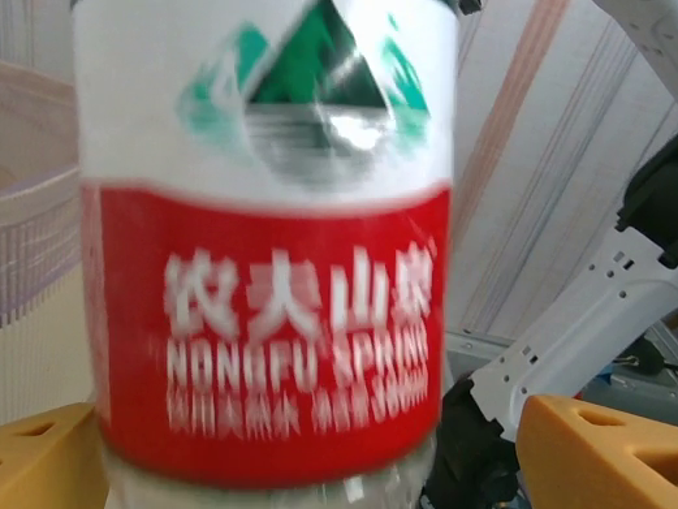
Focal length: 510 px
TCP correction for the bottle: 0.5 cm left, 6.4 cm up
